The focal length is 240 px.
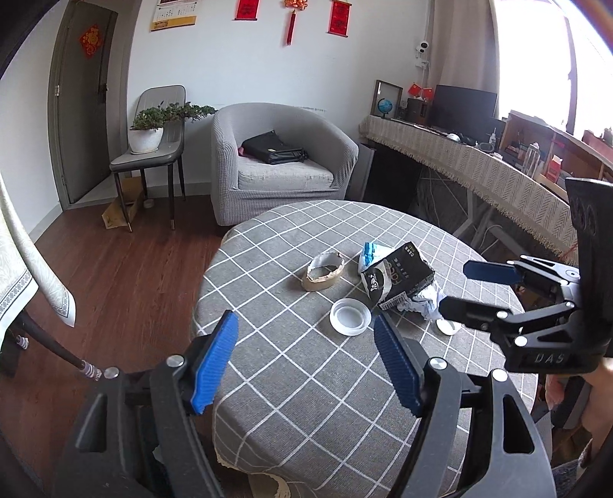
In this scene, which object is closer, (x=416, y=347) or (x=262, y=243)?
(x=416, y=347)

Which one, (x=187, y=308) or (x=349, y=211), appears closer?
(x=349, y=211)

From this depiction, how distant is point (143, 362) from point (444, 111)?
217.2 cm

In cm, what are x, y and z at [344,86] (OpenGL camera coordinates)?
(27.9, 118.3, -133.6)

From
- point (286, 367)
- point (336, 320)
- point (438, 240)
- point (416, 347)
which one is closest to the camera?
point (416, 347)

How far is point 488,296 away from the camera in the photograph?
0.279 metres

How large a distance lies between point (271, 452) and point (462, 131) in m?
1.727

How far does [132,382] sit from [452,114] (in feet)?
6.083

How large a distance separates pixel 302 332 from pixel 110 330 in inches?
34.28

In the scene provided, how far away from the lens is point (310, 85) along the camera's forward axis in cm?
129.6

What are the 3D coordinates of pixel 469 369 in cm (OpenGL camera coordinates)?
(17.2, -12.1, -18.0)

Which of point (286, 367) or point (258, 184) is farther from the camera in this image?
point (258, 184)

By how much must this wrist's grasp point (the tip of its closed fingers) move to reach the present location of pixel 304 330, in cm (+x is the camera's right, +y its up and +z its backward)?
(0.0, -3.6, -7.9)

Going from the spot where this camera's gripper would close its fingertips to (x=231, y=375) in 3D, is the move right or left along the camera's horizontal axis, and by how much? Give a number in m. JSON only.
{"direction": "left", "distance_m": 0.057}

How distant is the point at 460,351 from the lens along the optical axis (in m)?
0.199

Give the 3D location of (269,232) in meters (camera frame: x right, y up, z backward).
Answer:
(-0.049, 0.030, -0.324)

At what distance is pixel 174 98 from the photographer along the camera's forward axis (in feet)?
3.470

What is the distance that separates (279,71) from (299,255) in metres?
1.499

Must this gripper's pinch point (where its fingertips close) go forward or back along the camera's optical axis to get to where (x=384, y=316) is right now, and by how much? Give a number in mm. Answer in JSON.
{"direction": "back", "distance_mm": 24}

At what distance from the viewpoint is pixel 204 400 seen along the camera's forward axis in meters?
0.066

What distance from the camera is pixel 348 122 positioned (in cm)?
151.6

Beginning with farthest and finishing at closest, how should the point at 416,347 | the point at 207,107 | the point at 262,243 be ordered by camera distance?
the point at 207,107, the point at 262,243, the point at 416,347

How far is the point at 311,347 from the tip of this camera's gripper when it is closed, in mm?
80

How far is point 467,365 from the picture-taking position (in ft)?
0.607

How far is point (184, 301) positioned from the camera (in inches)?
32.48

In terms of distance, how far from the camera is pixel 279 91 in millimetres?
1282

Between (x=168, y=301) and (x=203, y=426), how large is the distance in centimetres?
51.0
